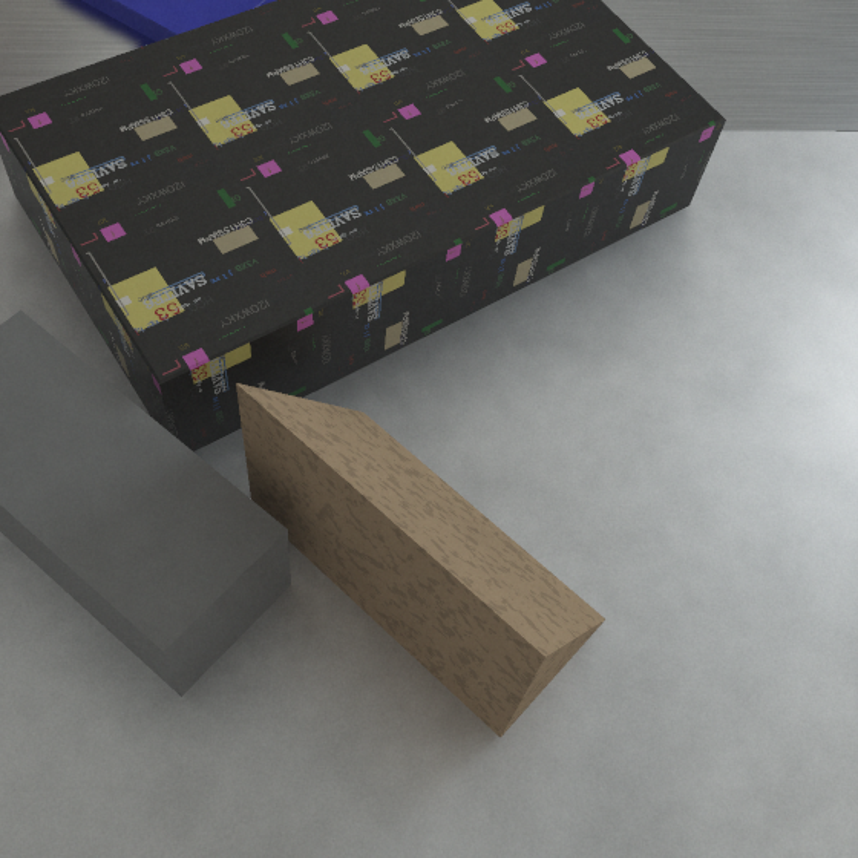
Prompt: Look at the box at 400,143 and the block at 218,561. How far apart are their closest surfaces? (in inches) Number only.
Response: 0.3

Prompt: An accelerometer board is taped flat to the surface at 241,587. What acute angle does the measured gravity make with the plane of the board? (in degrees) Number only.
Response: 1

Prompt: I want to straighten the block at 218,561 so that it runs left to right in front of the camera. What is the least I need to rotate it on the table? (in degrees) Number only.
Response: 39

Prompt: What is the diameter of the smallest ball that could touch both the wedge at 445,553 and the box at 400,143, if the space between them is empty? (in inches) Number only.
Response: 0.6

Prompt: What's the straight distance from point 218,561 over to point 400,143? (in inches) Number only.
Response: 6.3

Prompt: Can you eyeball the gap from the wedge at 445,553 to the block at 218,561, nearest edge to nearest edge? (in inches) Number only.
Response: 0.4

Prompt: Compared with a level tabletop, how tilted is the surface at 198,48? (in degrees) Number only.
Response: 0

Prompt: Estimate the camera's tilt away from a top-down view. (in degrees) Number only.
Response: 31

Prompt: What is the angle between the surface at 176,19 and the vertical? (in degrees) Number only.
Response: 90

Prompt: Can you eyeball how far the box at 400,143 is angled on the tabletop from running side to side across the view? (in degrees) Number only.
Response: 34

